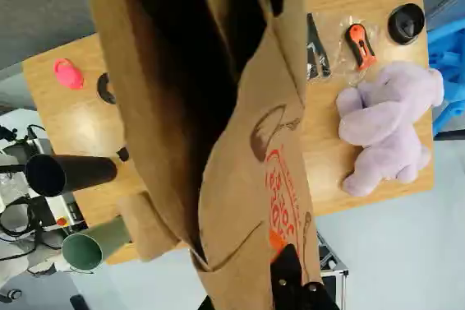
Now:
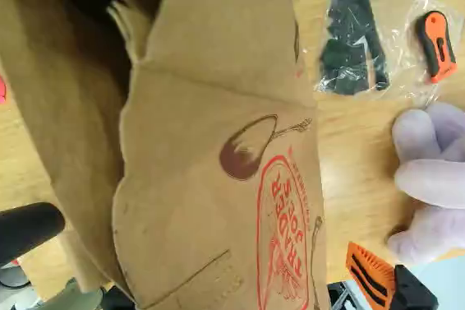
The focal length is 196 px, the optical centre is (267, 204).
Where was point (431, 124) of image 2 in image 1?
[358, 94]
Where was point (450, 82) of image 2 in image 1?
[372, 68]
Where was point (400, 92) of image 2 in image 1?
[339, 78]
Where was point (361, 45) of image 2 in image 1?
[311, 48]
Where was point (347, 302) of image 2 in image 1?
[331, 260]
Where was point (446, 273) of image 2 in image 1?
[429, 251]
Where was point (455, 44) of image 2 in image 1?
[373, 43]
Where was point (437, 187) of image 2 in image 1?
[357, 130]
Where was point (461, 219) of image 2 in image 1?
[379, 153]
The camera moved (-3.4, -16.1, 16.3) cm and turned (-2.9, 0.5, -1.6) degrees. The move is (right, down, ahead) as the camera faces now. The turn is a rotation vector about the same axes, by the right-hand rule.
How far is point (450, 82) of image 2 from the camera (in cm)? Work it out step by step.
In image 1: (372, 68)
Lens distortion: too large to triangulate
Estimated depth ≈ 33.1 cm
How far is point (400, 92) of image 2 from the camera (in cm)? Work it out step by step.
In image 1: (339, 78)
Lens distortion: small
Corrected for the turn = (339, 78) rotated by (2.9, -0.5, 1.6) degrees = (343, 66)
Shift in x = 343 − 400 = -57 px
Pixels from centre = 343 − 267 = 76 px
Depth = (focal length × move right − pixels from centre × move ahead) / shift = (196 × (-3.4) − 76 × 16.3) / (-57) = (-666.4 − 1238.8) / (-57) = -1905.2 / (-57) = 33.4 cm
